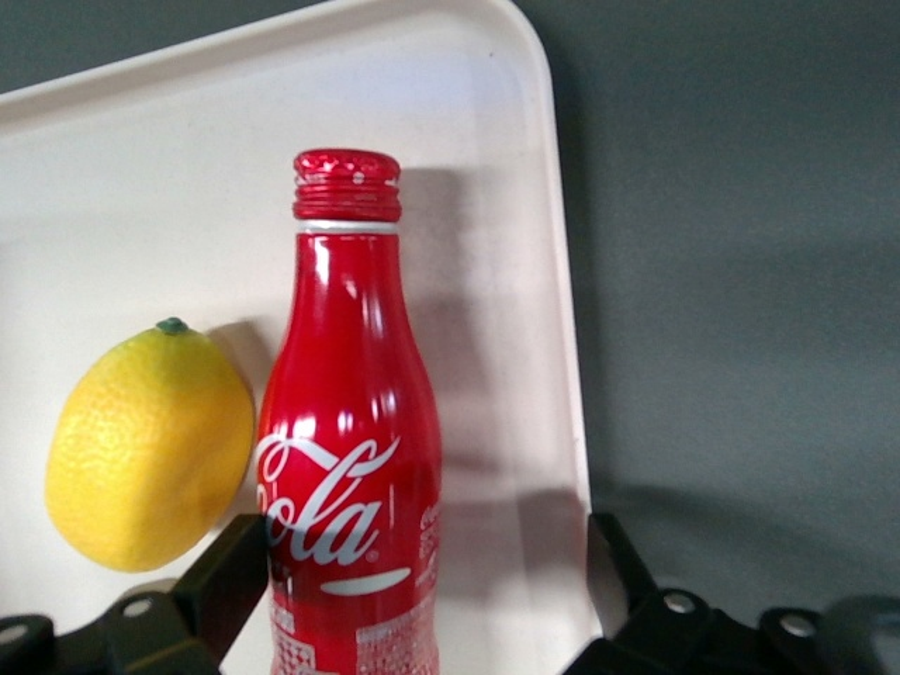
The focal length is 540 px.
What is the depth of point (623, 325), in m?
0.171
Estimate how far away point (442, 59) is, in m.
0.172
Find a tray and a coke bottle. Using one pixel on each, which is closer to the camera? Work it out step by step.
Tray: at (170, 184), depth ≈ 20.4 cm
Coke bottle: at (353, 466), depth ≈ 13.3 cm
Compare the depths: 13.3 < 20.4
Closer to the camera: coke bottle
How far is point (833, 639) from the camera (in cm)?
8.6
